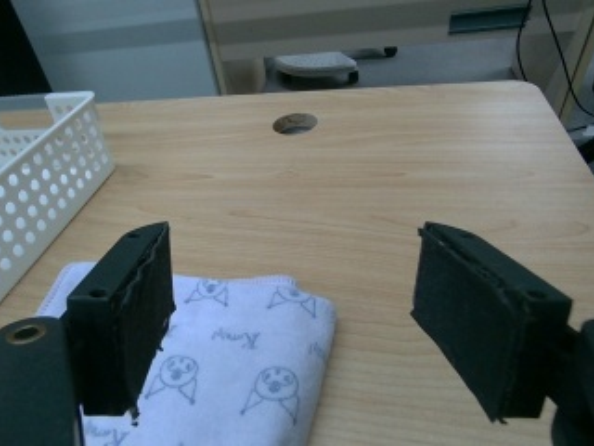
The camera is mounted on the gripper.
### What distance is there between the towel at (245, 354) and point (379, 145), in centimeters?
~25.4 centimeters

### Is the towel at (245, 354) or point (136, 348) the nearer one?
Looks like point (136, 348).

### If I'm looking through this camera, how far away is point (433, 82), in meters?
Roughly 1.764 meters.

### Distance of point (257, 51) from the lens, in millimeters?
Estimated at 1413 millimeters.

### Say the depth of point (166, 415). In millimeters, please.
About 185 millimeters.

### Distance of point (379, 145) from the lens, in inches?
I'd say 15.4 inches.

